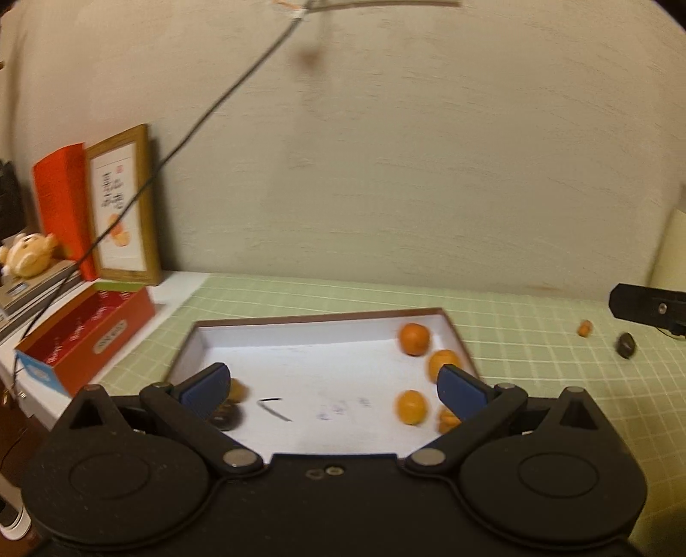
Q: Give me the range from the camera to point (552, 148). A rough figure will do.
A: approx. 390 mm
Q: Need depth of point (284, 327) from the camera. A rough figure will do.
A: approx. 406 mm
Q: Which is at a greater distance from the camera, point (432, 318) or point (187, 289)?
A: point (187, 289)
